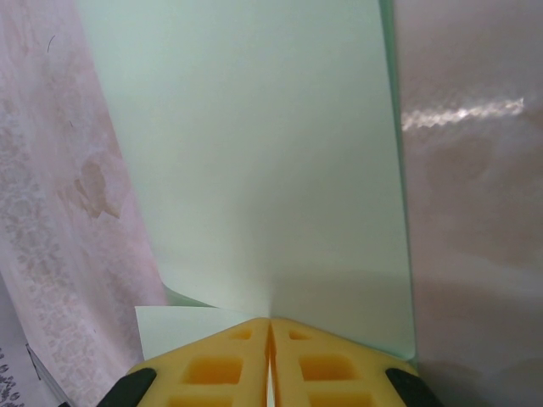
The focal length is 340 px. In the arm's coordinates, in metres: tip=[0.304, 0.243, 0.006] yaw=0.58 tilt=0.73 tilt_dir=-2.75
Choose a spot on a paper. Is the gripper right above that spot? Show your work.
Paper: at (251, 106)
Spot straight below the gripper: (277, 330)
Gap right in the picture: about -0.005 m
Gap up in the picture: about 0.061 m
Picture right, in the arm's axes = (cos(yaw), sin(yaw)) = (cos(0.58), sin(0.58)) = (0.836, 0.548)
Picture up, in the arm's axes = (-sin(yaw), cos(yaw)) = (-0.548, 0.836)
Move = gap right * picture right + gap up * picture up = -0.005 * (0.836, 0.548) + 0.061 * (-0.548, 0.836) = (-0.038, 0.048) m
New position = tip + move = (0.304, 0.243) + (-0.038, 0.048) = (0.266, 0.291) m
Length of the move = sqrt((-0.038)^2 + 0.048^2) = 0.061 m
Lined up (within 0.02 m)? 0.061 >= 0.02, so no
